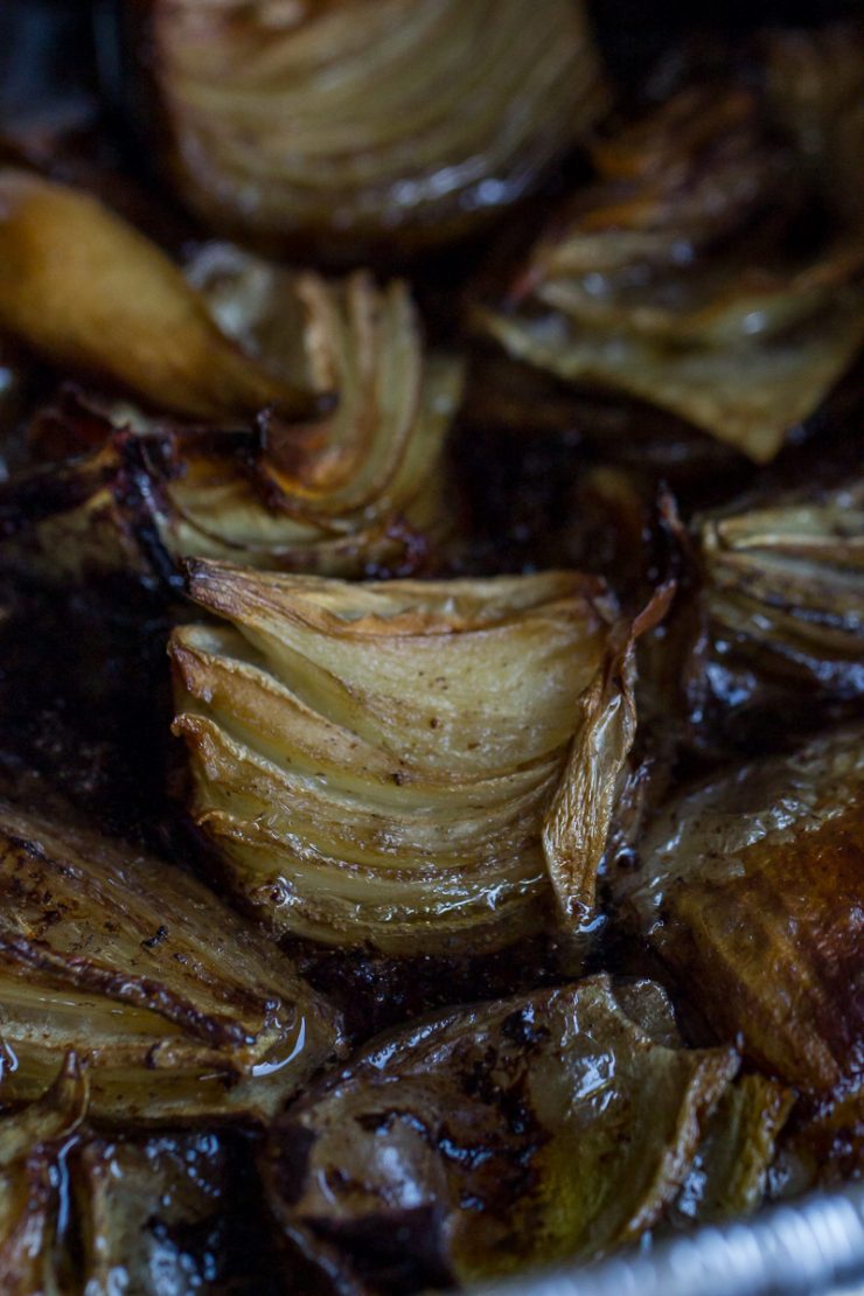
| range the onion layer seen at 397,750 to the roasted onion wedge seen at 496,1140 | 0.049 meters. |
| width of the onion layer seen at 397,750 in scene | 0.053 meters. |
